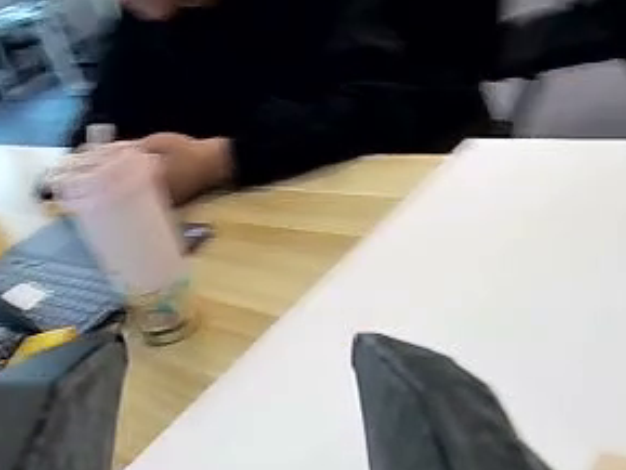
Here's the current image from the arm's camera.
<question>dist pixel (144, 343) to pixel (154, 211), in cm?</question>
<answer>12</answer>
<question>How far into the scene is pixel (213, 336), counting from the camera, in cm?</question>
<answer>55</answer>
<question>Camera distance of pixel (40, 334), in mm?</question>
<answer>569</answer>
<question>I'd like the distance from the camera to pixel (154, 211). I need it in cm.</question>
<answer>54</answer>
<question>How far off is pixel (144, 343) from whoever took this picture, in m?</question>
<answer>0.56</answer>
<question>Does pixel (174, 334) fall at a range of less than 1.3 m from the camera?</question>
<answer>Yes</answer>
